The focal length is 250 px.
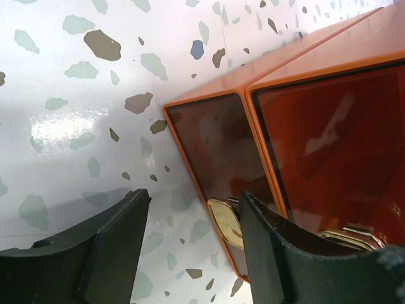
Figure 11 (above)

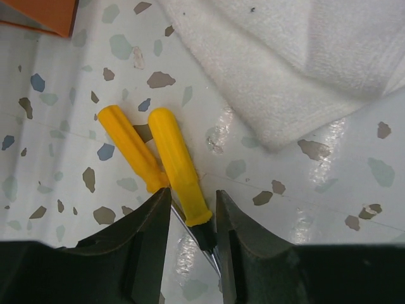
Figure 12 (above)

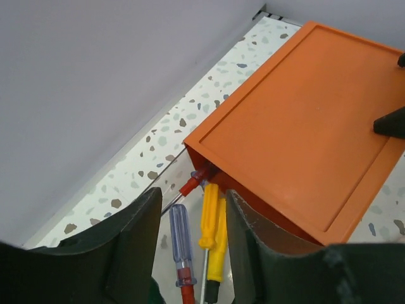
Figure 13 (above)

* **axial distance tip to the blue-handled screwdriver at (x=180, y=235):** 30 mm
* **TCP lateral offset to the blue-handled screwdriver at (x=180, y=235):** left by 19 mm
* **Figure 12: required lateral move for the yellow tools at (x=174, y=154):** left
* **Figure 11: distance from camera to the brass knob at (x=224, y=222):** 172 mm
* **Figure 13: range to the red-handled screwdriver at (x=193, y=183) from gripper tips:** 130 mm
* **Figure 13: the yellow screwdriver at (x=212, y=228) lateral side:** right
